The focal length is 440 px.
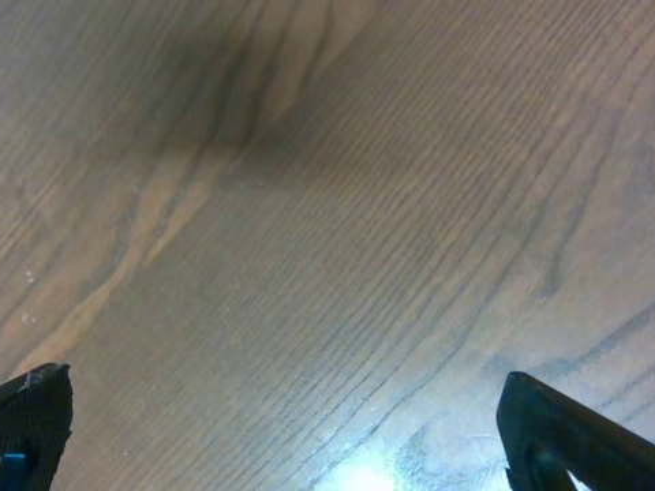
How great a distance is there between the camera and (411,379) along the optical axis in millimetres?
254

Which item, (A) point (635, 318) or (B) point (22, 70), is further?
(B) point (22, 70)

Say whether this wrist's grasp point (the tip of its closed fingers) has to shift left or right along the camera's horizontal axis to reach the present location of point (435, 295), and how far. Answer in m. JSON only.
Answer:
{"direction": "right", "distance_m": 0.070}

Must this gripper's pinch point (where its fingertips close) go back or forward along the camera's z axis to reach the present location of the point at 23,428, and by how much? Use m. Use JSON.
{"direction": "back", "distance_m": 0.020}

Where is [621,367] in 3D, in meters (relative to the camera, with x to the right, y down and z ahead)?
(0.154, 0.064, 0.249)

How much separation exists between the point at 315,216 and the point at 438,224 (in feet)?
0.227

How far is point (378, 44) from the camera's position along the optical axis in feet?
0.858

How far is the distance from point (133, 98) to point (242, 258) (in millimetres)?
125

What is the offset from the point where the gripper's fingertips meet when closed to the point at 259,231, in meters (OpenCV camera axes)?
(-0.030, -0.043, 0.167)

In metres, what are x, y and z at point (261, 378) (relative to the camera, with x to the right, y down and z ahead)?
(-0.039, 0.078, 0.259)

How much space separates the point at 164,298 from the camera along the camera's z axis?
26.4cm

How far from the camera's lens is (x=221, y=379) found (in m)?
0.260

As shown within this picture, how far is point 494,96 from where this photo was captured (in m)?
0.257

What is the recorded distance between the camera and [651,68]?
0.253m

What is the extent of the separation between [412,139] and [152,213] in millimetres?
162

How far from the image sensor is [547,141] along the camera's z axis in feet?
0.836

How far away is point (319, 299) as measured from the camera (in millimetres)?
258

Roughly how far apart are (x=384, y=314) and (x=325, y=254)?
48 mm

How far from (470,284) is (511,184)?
5.9 cm

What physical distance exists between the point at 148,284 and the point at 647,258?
0.279 meters

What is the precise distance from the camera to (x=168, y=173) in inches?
10.47

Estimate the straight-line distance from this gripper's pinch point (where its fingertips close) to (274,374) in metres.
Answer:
0.171

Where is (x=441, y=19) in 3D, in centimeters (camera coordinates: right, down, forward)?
(6.5, -13.0, 26.0)
